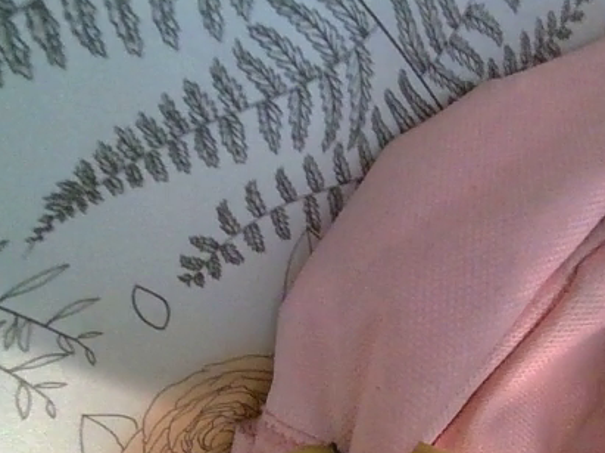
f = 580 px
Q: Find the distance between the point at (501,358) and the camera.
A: roughly 0.093 m
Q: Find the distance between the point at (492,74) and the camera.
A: roughly 0.104 m
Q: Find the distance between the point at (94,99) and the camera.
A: roughly 0.073 m
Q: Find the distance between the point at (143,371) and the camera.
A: roughly 0.092 m
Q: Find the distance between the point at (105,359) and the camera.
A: roughly 0.088 m
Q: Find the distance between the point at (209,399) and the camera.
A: roughly 0.102 m
